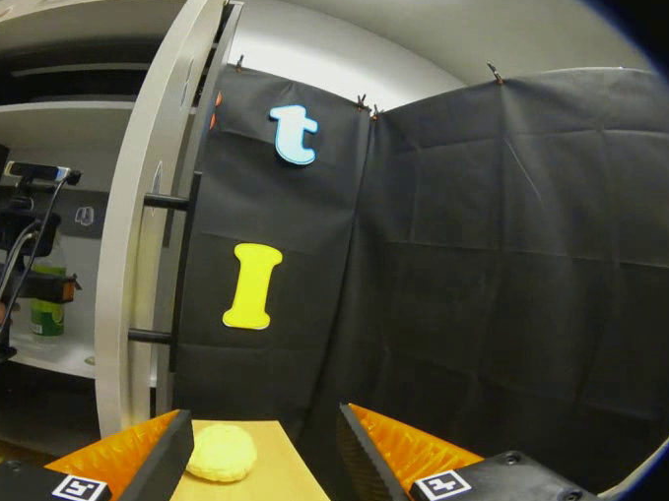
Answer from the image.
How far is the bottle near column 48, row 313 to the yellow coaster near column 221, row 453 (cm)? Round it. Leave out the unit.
48
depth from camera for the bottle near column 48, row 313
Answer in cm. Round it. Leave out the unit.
36
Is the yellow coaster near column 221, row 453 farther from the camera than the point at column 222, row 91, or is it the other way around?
point at column 222, row 91
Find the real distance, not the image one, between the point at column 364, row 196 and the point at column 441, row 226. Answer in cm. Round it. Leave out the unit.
42
